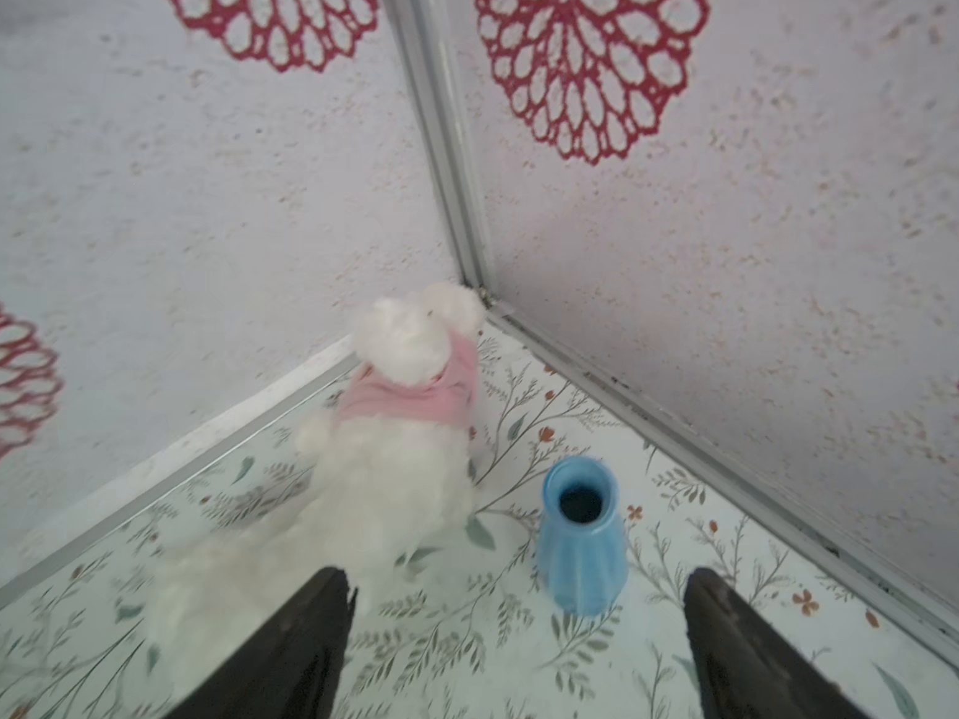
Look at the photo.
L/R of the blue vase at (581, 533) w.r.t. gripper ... Right
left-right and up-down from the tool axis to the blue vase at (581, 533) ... 0.031 m to the right and 0.074 m down
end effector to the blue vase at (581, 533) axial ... 0.084 m
